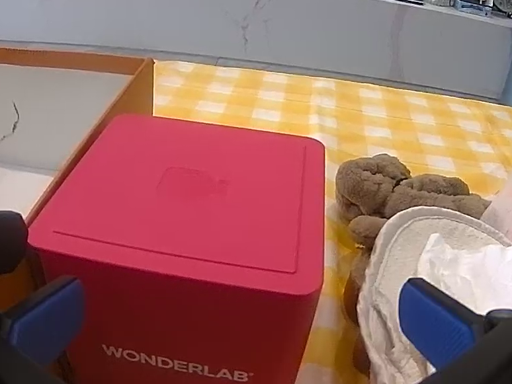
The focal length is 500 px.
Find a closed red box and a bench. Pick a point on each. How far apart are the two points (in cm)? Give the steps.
Closed red box: at (198, 221), depth ≈ 19.3 cm
Bench: at (483, 127), depth ≈ 54.6 cm
Difference across the image ≈ 31.2 cm
Depth difference = 54.6 − 19.3 = 35.3 cm
Total distance = √(difference across the image² + depth difference²) = √(31.2² + 35.3²) = 47.1 cm
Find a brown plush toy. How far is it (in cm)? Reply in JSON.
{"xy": [390, 190], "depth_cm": 33.8}
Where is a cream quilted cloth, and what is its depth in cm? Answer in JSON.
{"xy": [384, 281], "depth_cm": 24.9}
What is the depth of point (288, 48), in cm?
171.5
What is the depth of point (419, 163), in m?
0.462
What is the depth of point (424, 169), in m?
0.453
